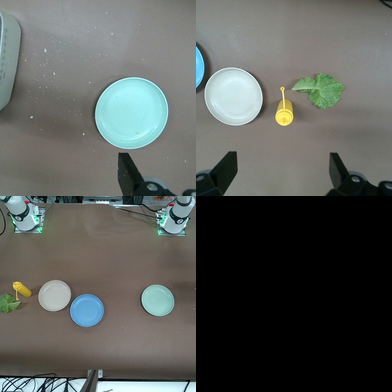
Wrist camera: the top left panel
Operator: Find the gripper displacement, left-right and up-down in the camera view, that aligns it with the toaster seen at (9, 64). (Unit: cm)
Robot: 12.5 cm to the left, 7.0 cm up
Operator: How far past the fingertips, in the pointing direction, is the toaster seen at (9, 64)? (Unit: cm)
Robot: 29.1 cm
